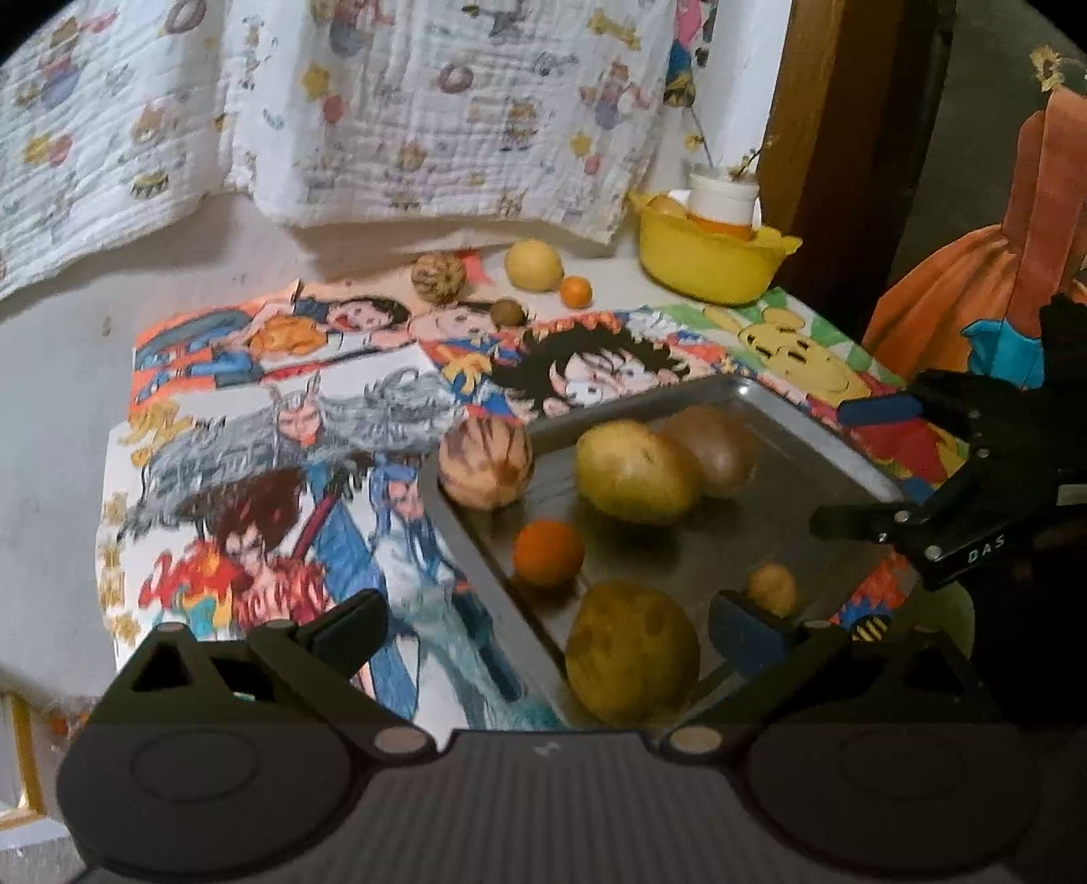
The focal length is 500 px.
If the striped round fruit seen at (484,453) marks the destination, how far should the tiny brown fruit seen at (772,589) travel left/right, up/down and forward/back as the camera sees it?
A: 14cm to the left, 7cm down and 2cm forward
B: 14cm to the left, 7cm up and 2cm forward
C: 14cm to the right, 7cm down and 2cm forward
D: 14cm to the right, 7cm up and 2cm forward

B

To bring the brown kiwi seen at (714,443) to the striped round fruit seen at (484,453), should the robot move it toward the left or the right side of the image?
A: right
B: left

B

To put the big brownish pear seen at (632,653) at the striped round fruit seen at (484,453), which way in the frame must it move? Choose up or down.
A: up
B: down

A

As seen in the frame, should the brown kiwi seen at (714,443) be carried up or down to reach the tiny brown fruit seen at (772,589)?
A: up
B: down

B

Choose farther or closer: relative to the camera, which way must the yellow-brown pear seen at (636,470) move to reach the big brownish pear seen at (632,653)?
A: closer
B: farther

A

